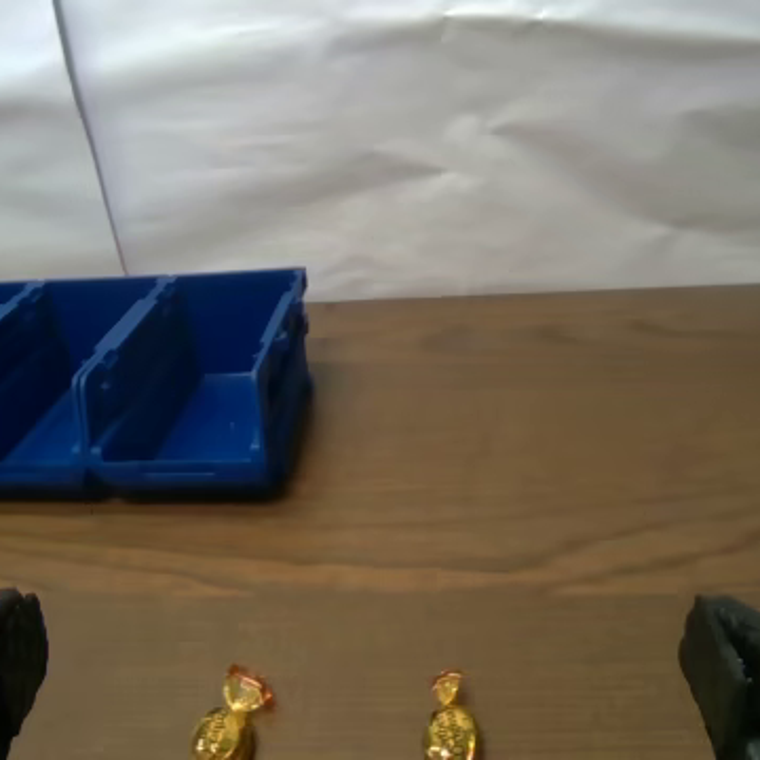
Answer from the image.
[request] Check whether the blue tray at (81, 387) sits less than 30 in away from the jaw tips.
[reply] Yes
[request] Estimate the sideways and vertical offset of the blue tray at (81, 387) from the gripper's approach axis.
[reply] 6.2 in left and 3.9 in down
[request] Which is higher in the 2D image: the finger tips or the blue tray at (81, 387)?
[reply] The blue tray at (81, 387)
